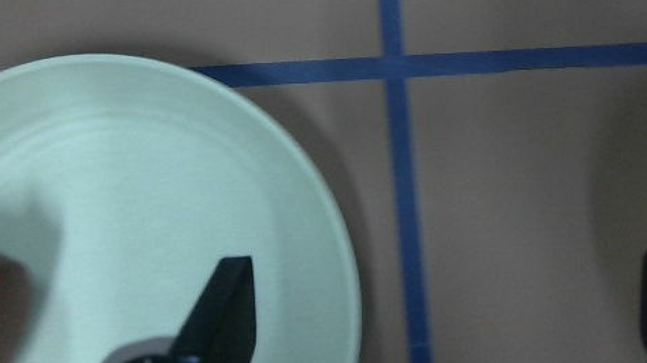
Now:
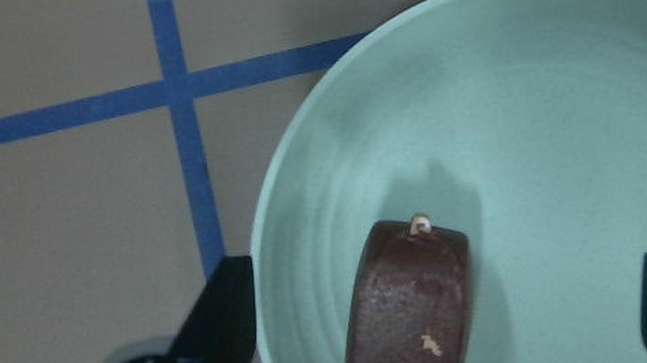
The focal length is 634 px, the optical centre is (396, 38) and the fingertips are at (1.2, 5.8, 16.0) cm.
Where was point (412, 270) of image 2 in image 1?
out of view
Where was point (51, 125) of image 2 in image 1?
out of view
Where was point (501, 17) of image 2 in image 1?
[110, 85]
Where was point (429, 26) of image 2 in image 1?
[40, 83]
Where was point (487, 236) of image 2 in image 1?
[66, 268]
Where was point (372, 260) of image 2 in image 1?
out of view
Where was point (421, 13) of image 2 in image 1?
[28, 71]
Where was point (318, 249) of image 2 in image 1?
out of view
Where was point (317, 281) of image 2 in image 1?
out of view
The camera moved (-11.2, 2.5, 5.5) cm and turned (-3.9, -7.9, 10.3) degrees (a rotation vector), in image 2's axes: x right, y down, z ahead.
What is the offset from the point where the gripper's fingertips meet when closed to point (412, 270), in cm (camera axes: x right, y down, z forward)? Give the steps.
Match in image 1: out of view, so can't triangulate
Depth by eye: about 18.9 cm
Right of the camera = (x - centre x) * depth / focal length = (412 - 396) * 18.9 / 634 = 0.5 cm
Down from the camera = (y - centre y) * depth / focal length = (270 - 38) * 18.9 / 634 = 6.9 cm
From the fingertips = (right, down, depth) - fingertips = (0.5, 6.9, 18.9) - (1.2, 5.8, 16.0) = (-0.7, 1.1, 2.9) cm
Between the fingers? no
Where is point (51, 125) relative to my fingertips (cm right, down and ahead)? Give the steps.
Match in image 1: out of view, so can't triangulate
Depth by eye: about 24.3 cm
Right of the camera = (x - centre x) * depth / focal length = (51 - 396) * 24.3 / 634 = -13.2 cm
Down from the camera = (y - centre y) * depth / focal length = (125 - 38) * 24.3 / 634 = 3.3 cm
From the fingertips = (right, down, depth) - fingertips = (-13.2, 3.3, 24.3) - (1.2, 5.8, 16.0) = (-14.4, -2.5, 8.3) cm
Between the fingers? no
